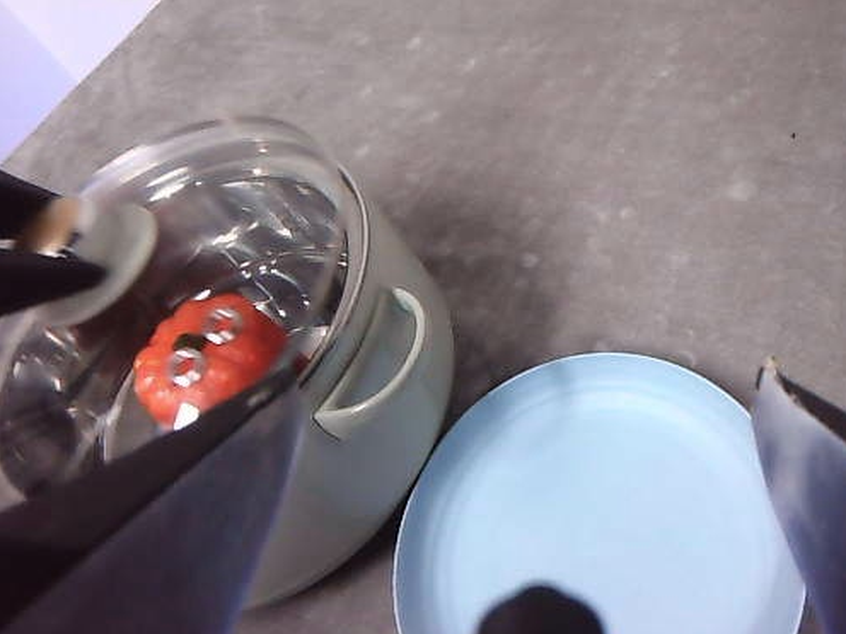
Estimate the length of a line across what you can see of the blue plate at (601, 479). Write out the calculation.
Actual size ≈ 12.9 cm
Opposite edges: (598, 355), (598, 616)
Size in pixels = 616 − 355 = 261 px
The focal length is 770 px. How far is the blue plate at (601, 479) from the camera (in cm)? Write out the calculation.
Depth = focal length × actual size / size in pixels = 770 × 12.9 / 261 = 38.1 cm
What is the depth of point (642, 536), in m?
0.382
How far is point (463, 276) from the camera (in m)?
0.524
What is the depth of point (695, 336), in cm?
44.4
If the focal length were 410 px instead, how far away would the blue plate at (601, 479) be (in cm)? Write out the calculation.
Depth = focal length × actual size / size in pixels = 410 × 12.9 / 261 = 20.3 cm
